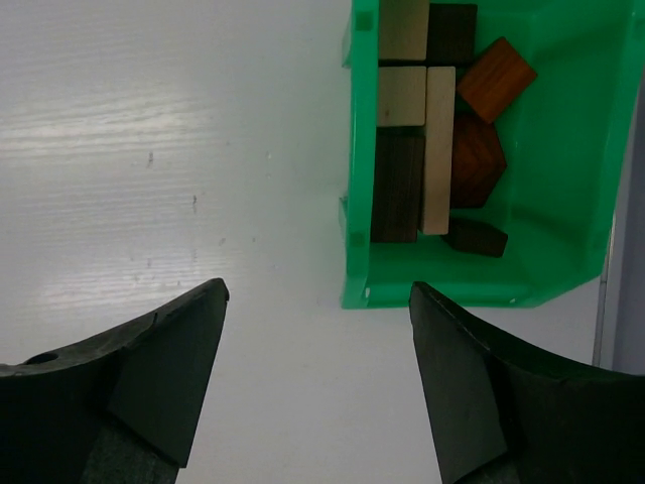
The depth of the spot at pixel (170, 26) is 8.7 in.
In camera coordinates, the spot at pixel (562, 50) has a depth of 8.0 in.
The distance between the camera and the spot at pixel (445, 368) comes out to 4.0 in.
By my estimate, the spot at pixel (398, 288) is 8.7 in from the camera.
The spot at pixel (279, 66) has a depth from the camera of 9.0 in.
